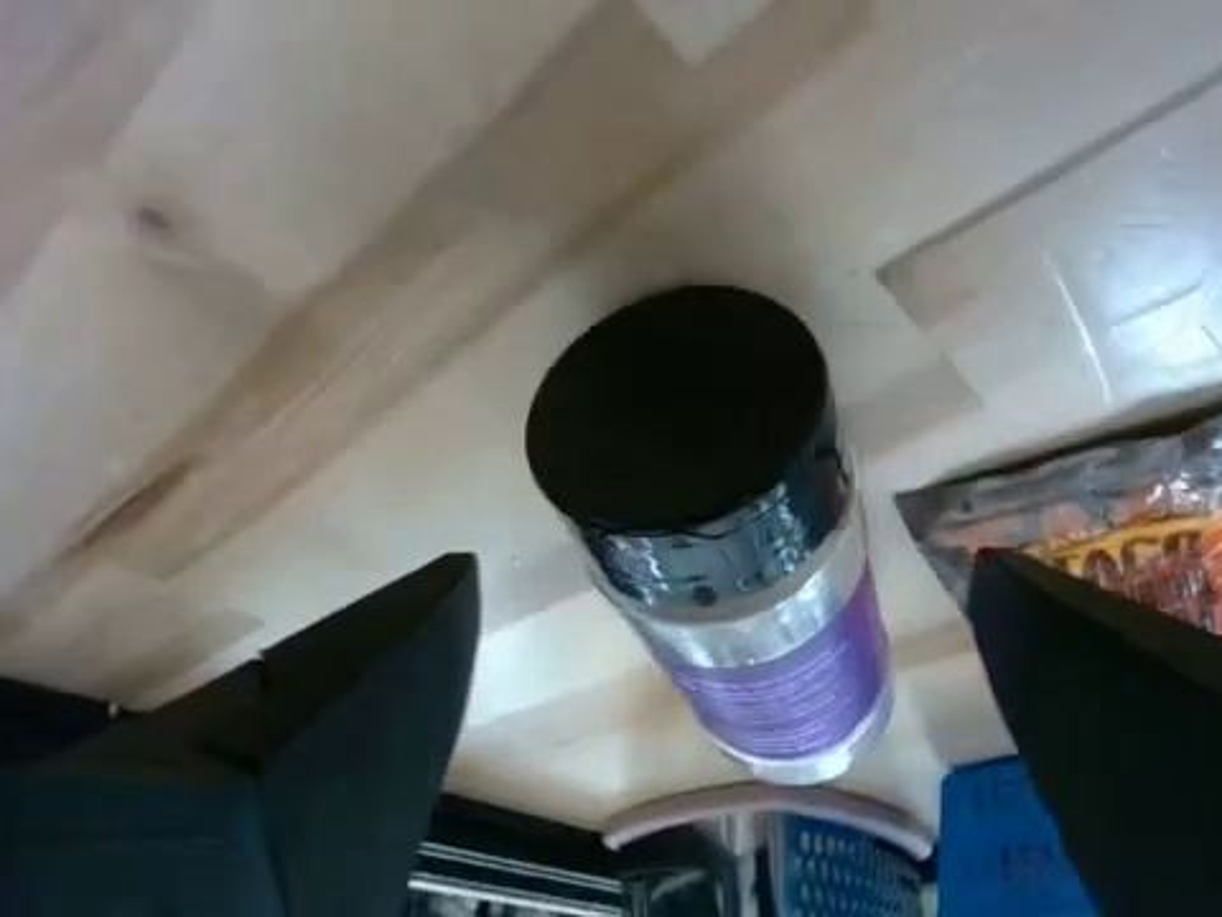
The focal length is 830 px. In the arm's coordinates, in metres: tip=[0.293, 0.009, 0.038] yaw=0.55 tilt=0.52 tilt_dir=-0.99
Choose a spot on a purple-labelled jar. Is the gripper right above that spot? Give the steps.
Purple-labelled jar: at (711, 520)
Where the gripper would land: (746, 570)
Offset right in the image ≈ -0.005 m
Offset up in the image ≈ 0.011 m
Image right, in the arm's axes = (cos(yaw), sin(yaw)) = (cos(0.55), sin(0.55)) = (0.853, 0.523)
Image up, in the arm's axes = (-sin(yaw), cos(yaw)) = (-0.523, 0.853)
Move = offset right · image right + offset up · image up = -0.005 · (0.853, 0.523) + 0.011 · (-0.523, 0.853) = (-0.010, 0.007) m
Goal = tip + move = (0.293, 0.009) + (-0.010, 0.007) = (0.283, 0.016) m
Distance to move = √((-0.010)² + 0.007²) = 0.012 m
Lined up (within 0.02 m)? 0.012 < 0.02, so yes
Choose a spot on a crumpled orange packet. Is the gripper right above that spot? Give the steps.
Crumpled orange packet: at (1157, 533)
Where the gripper would land: (746, 570)
Offset right in the image ≈ 0.094 m
Offset up in the image ≈ -0.051 m (as if seen from straight overhead; perspective puts the point's pixel above the landing spot)
Image right, in the arm's axes = (cos(yaw), sin(yaw)) = (cos(0.55), sin(0.55)) = (0.853, 0.523)
Image up, in the arm's axes = (-sin(yaw), cos(yaw)) = (-0.523, 0.853)
Move = offset right · image right + offset up · image up = 0.094 · (0.853, 0.523) + (-0.051) · (-0.523, 0.853) = (0.107, 0.006) m
Goal = tip + move = (0.293, 0.009) + (0.107, 0.006) = (0.400, 0.015) m
Distance to move = √(0.107² + 0.006²) = 0.107 m
Lined up (within 0.02 m)? 0.107 ≥ 0.02, so no
